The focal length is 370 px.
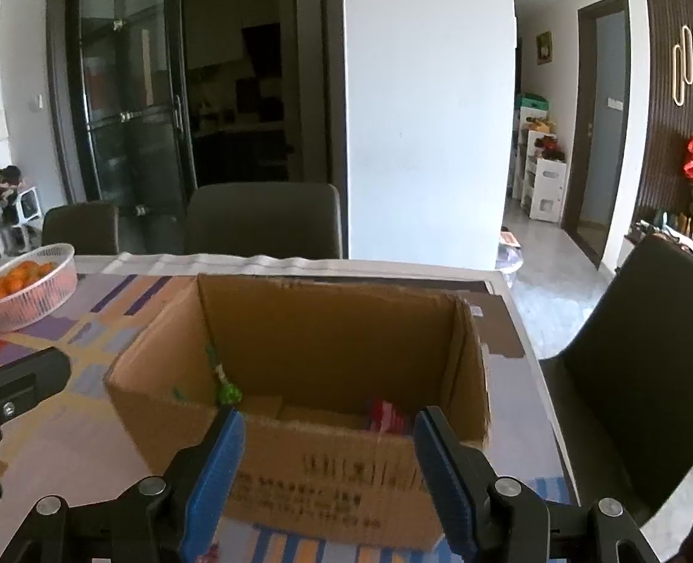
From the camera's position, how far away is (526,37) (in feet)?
11.231

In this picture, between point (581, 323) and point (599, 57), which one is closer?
point (581, 323)

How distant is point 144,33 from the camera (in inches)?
49.54

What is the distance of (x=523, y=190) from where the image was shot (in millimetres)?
3428

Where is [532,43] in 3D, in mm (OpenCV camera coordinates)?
(2156, -2799, 3295)

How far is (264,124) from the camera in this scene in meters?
3.160

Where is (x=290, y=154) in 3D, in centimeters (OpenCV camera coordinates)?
(-24.6, -57.7, 161.7)

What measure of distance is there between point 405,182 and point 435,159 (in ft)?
0.464

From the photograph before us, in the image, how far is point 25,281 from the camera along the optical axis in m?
0.524

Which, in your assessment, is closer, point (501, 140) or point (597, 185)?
point (501, 140)

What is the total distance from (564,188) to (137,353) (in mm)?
3604

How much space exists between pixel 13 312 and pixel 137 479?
1.526ft

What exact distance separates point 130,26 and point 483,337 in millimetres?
1922

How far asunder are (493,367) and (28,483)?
557 millimetres

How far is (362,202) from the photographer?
139.8 centimetres

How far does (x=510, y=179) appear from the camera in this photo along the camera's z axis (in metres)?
3.662

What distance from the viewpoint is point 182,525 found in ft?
0.193

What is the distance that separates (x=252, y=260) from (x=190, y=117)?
1178 millimetres

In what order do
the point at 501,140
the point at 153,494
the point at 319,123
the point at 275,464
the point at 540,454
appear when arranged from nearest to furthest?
the point at 153,494
the point at 275,464
the point at 540,454
the point at 501,140
the point at 319,123

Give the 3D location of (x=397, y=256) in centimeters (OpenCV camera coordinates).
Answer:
(20.3, -10.0, 148.1)

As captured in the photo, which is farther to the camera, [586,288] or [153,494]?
[586,288]

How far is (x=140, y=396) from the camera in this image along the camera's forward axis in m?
0.185

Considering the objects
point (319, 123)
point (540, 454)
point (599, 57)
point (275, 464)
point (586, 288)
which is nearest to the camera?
point (275, 464)
